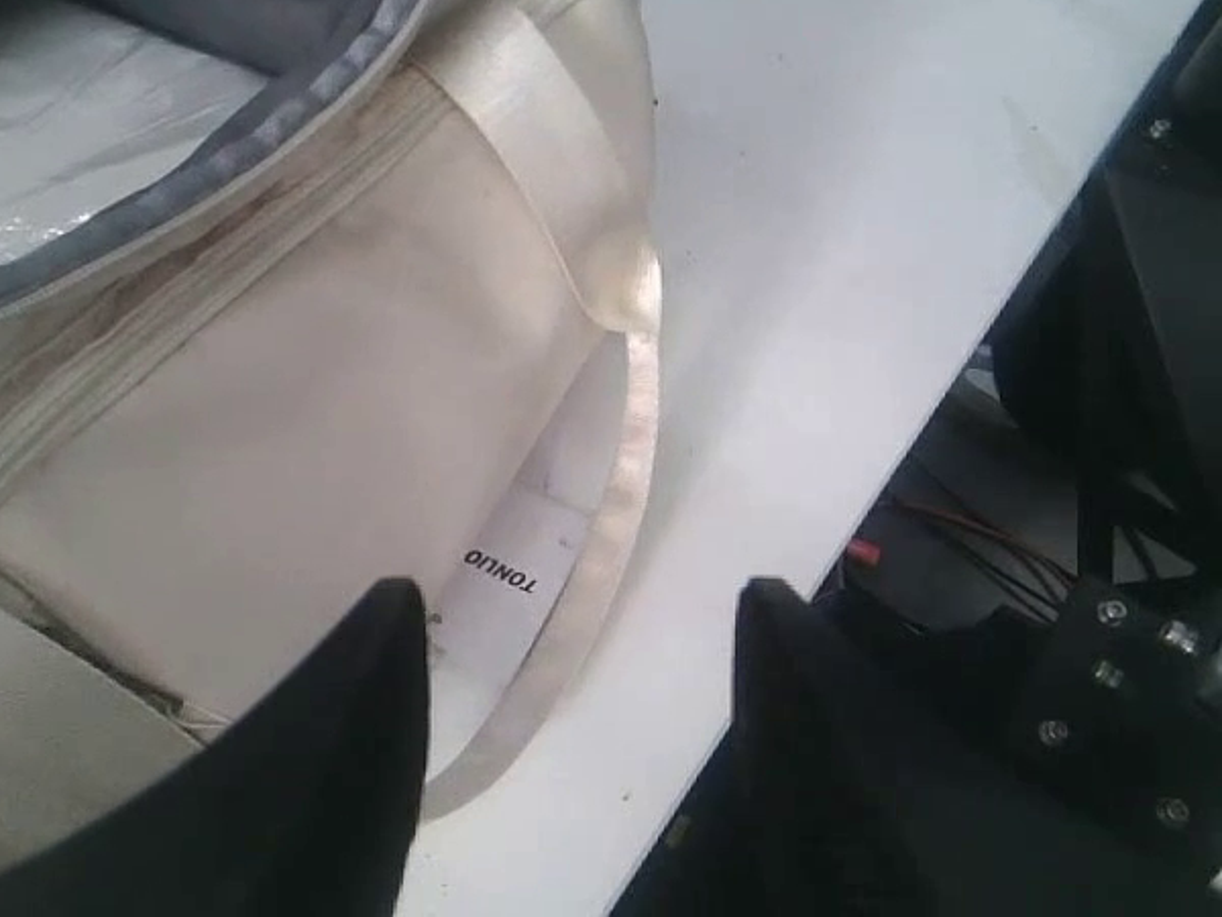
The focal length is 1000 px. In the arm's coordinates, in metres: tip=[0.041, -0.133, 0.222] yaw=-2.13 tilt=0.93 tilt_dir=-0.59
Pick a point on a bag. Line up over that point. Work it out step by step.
Bag: pixel (251, 386)
Going straight down, the gripper lands at: (544, 889)
Gap right in the image: about -0.073 m
Gap up in the image: about 0.091 m
Image right, in the arm's axes = (cos(yaw), sin(yaw)) = (cos(-2.13), sin(-2.13)) = (-0.531, -0.848)
Image up, in the arm's axes = (-sin(yaw), cos(yaw)) = (0.848, -0.531)
Move = gap right * image right + gap up * image up = -0.073 * (-0.531, -0.848) + 0.091 * (0.848, -0.531) = (0.116, 0.014) m
Target = tip + move = (0.041, -0.133) + (0.116, 0.014) = (0.157, -0.119) m
Length of the move = sqrt(0.116^2 + 0.014^2) = 0.117 m
Already lined up (within 0.02 m)? 0.117 >= 0.02, so no
